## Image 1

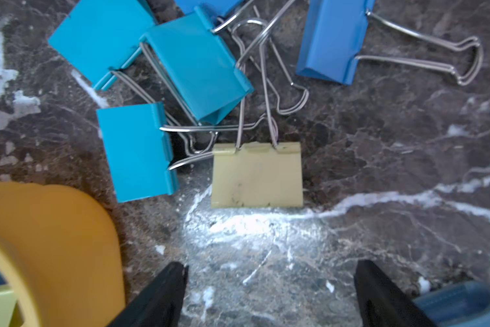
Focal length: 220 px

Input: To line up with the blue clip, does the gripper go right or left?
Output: left
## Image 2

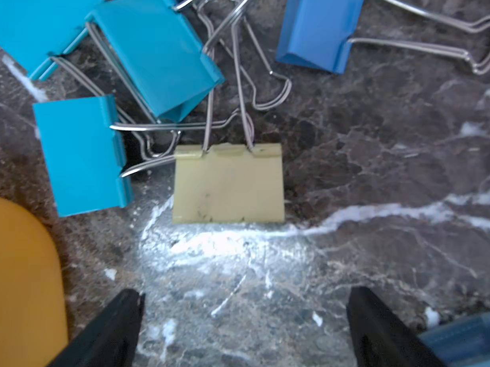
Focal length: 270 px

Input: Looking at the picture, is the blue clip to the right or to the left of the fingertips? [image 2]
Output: left
